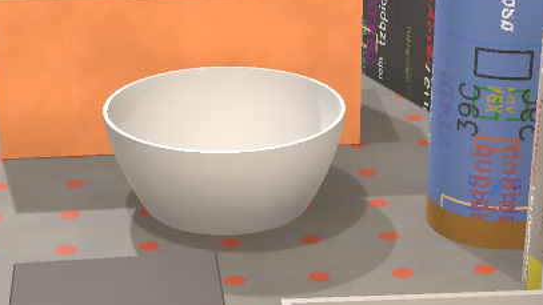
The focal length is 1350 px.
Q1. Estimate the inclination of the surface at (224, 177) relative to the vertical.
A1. 13 degrees

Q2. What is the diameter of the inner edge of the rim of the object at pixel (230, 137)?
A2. 0.12 meters

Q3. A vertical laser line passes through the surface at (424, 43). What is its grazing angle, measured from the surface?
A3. 0 degrees

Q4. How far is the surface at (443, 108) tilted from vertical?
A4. 0 degrees

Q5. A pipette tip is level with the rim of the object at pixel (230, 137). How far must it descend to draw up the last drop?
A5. 0.05 meters

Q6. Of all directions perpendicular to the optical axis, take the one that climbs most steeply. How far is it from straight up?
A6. 23 degrees

